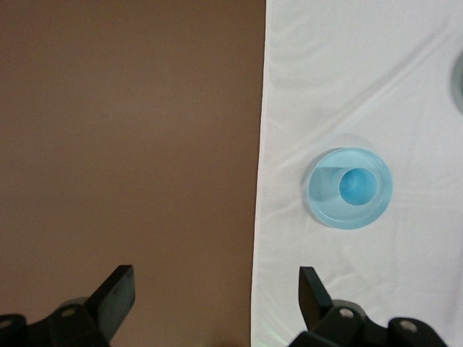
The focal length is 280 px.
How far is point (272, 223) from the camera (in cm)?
64.8
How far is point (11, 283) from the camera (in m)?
0.701
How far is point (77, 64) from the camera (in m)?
0.612
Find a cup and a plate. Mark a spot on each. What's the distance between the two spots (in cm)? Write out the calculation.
Cup: at (357, 185), depth ≈ 60.1 cm
Plate: at (325, 208), depth ≈ 63.1 cm
Difference in the image plane ≈ 7.8 cm
Depth difference = 63.1 - 60.1 = 3.0 cm
Straight-line distance = √(difference in the image plane² + depth difference²) = √(7.8² + 3.0²) = 8.4 cm
